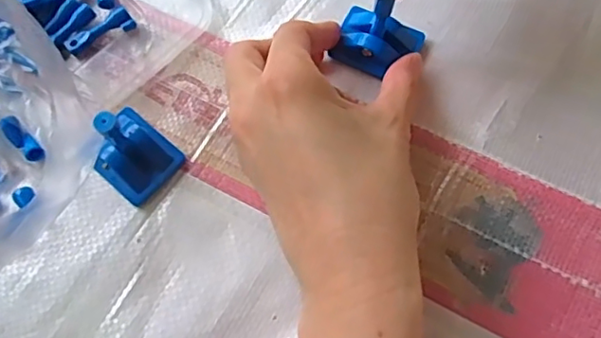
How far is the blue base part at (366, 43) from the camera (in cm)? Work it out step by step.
Opposite edges: (342, 19), (419, 52)
Actual size ≈ 4.4 cm
Apparent size = √((419 - 342)² + (52 - 19)²) = 84 px
Focal length ≈ 590 px
Distance = focal length × actual size / apparent size = 590 × 4.4 / 84 = 30.9 cm
